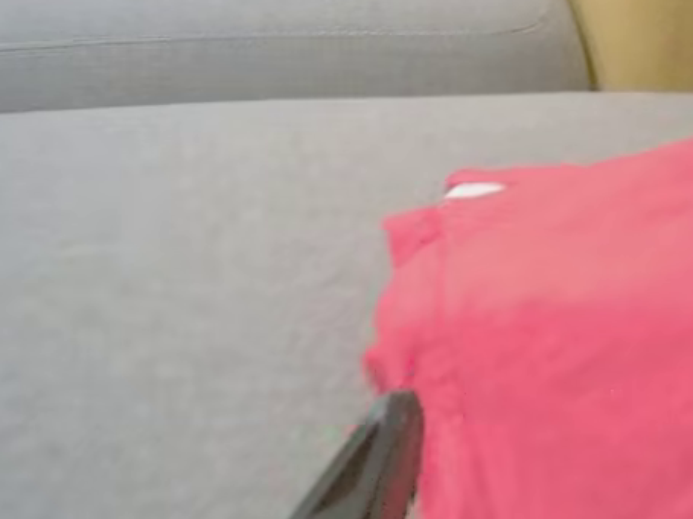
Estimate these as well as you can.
Report the depth value at pixel [567, 70]. I need it in cm. Digits only.
57.4
Compared with pixel [157, 343], is pixel [258, 510] farther from the camera?
No
Which is nearer to us in this shot, pixel [457, 248] or pixel [361, 133]?
pixel [457, 248]
At what distance from the camera does pixel [206, 25] appear, in cm? Digits only.
56.9
What's the range from the camera to pixel [492, 503], in cm? Digits only.
15.9
